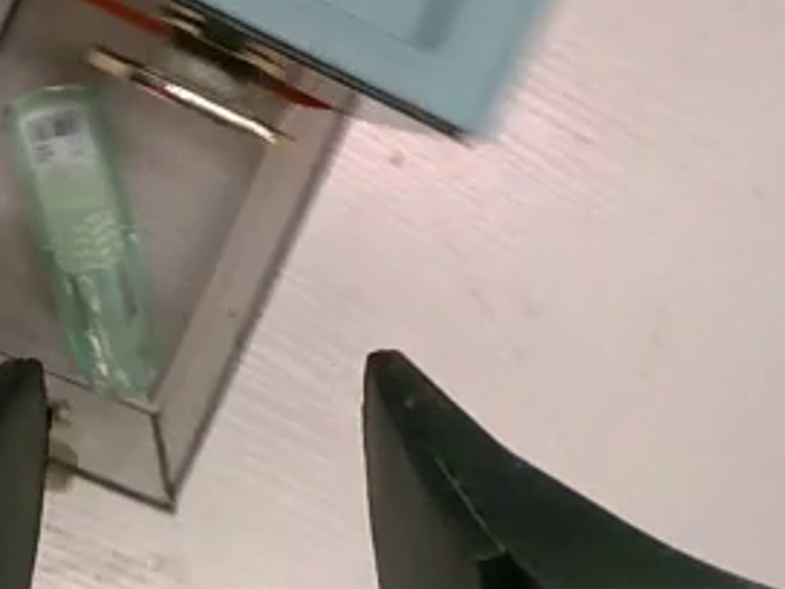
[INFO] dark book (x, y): not in the image
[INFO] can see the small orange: no
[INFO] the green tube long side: 0.09 m
